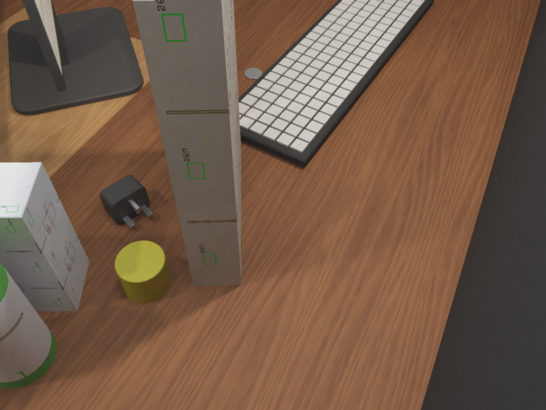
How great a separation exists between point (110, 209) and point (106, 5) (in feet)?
1.497

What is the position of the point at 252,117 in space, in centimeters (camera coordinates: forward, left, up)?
(64.1, 2.5, 10.8)

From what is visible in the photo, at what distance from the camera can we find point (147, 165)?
612mm

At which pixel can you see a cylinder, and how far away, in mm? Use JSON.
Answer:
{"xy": [142, 271], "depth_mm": 472}

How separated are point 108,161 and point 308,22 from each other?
0.394 metres

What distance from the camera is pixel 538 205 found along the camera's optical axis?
278mm

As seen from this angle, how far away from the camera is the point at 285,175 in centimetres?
60.3

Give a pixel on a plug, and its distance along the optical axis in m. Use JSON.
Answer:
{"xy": [125, 201], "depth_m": 0.535}

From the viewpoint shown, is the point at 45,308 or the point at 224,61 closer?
the point at 224,61

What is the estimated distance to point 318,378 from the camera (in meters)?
0.451

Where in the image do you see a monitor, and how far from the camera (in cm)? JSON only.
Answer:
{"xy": [84, 55], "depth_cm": 72.9}

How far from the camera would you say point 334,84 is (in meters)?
0.685

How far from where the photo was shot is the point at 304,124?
63.4 centimetres

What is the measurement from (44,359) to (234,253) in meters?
0.186

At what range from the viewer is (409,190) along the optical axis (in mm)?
590

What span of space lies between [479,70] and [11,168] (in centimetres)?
62.0

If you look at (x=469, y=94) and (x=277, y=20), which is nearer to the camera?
(x=469, y=94)

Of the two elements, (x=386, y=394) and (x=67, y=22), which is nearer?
(x=386, y=394)

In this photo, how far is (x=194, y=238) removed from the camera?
0.446m

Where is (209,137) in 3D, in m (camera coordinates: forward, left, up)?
(0.355, 0.044, 0.047)

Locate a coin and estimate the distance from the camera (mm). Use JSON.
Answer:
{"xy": [253, 73], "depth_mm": 722}
